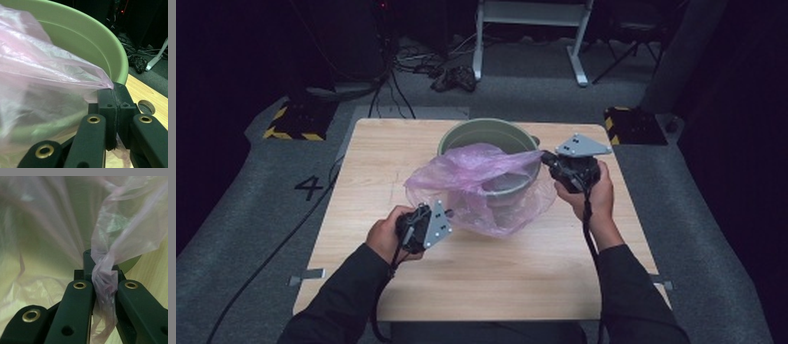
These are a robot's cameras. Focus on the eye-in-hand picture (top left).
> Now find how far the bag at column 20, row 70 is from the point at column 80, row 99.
About 6.9 cm, straight-line.
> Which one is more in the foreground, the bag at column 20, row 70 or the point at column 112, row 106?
Should be the point at column 112, row 106.
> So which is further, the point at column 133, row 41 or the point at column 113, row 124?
It would be the point at column 133, row 41.
